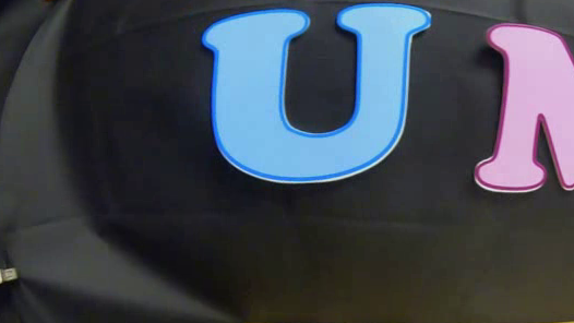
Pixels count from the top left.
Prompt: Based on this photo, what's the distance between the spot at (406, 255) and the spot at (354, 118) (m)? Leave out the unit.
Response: 0.265

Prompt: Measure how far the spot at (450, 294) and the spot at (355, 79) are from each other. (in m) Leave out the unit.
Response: 0.440

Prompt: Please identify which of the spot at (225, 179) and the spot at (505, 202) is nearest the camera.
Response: spot at (505, 202)

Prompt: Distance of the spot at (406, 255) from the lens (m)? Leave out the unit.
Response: 0.522

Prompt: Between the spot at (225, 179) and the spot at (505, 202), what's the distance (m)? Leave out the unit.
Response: 0.451

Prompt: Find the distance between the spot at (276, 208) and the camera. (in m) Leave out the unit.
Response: 0.561

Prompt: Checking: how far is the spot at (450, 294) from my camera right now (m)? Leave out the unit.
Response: 0.513

